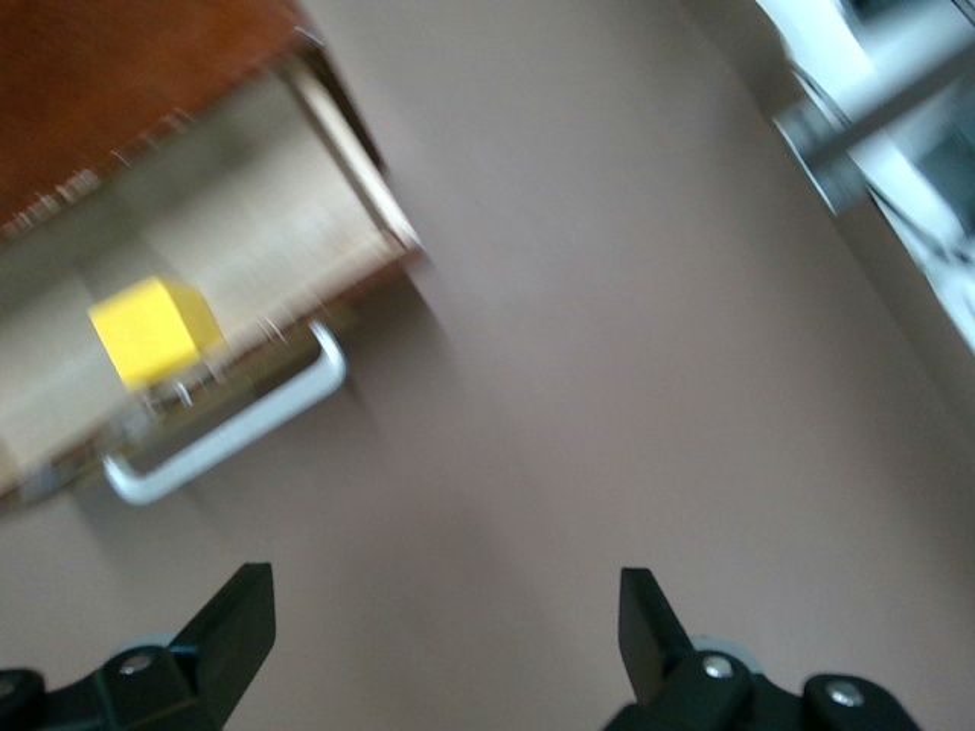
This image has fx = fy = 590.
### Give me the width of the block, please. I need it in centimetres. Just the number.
7.0

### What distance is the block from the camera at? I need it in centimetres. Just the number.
33.6

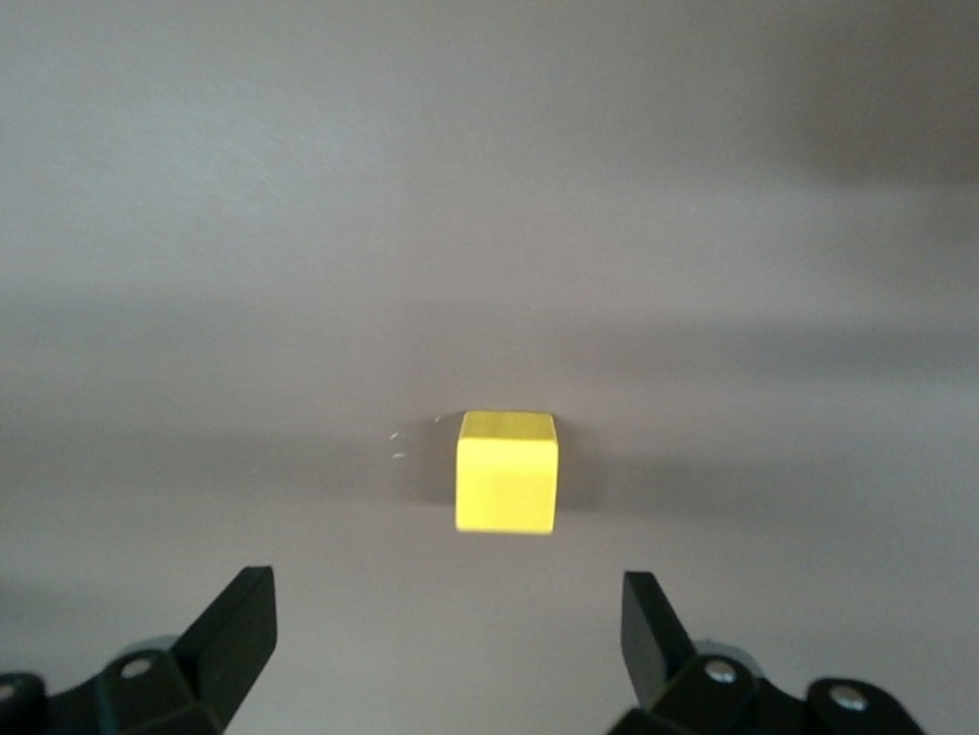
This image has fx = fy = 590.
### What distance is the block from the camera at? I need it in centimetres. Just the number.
28.6

